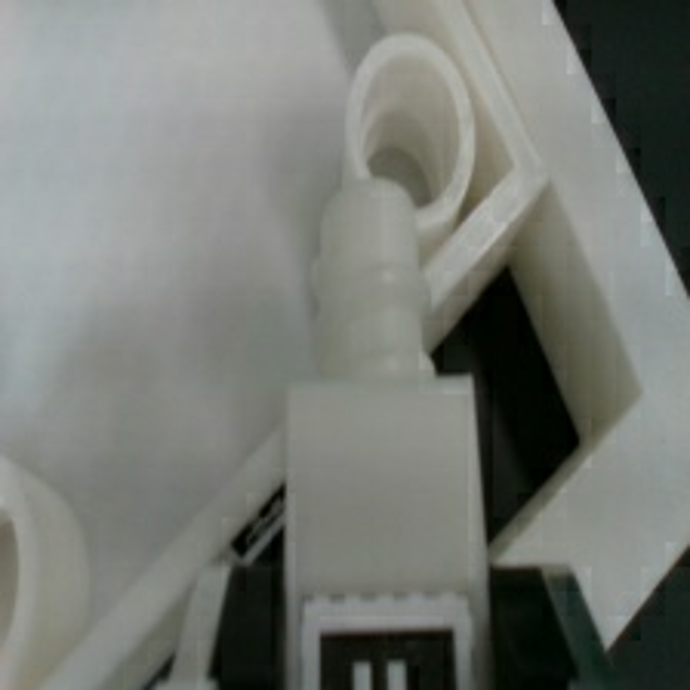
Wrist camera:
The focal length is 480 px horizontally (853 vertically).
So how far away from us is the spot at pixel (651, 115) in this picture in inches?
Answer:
6.4 inches
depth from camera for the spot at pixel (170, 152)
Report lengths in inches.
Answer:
5.8 inches
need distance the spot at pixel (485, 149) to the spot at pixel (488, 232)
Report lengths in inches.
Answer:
0.7 inches
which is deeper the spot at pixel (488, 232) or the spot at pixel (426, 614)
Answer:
the spot at pixel (488, 232)
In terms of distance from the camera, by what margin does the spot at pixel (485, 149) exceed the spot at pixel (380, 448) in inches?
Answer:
2.2 inches
